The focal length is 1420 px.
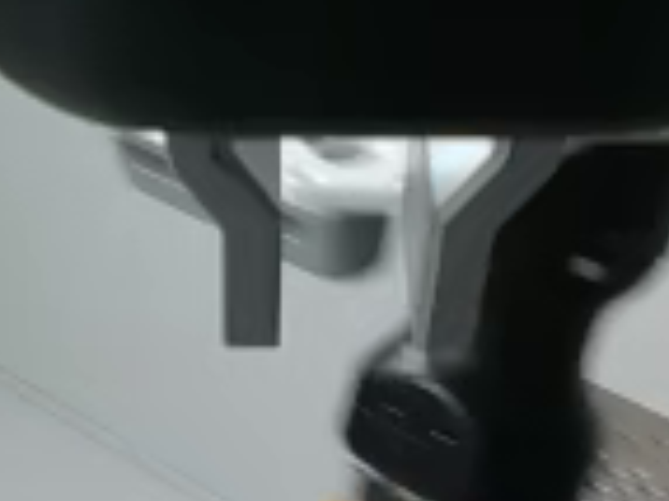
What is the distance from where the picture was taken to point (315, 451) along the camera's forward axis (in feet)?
5.198

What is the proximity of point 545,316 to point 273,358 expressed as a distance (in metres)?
1.220

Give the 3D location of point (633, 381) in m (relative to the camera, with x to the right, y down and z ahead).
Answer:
(0.272, 0.119, 1.326)

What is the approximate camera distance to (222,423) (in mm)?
1643

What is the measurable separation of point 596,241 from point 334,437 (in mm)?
1239

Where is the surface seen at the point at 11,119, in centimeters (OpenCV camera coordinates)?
(-38.3, -15.6, 166.4)

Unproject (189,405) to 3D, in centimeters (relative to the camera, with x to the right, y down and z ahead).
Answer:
(-17.0, 18.1, 166.4)

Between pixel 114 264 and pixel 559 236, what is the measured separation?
1.345 metres

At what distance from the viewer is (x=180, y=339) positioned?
1.633 meters

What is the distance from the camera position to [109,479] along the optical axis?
67.96 inches

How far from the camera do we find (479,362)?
0.371 metres

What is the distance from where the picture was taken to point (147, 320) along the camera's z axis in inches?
64.99

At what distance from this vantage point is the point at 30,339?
1.774m

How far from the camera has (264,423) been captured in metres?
1.611

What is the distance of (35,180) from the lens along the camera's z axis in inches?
66.00

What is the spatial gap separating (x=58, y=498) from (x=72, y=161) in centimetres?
40.0
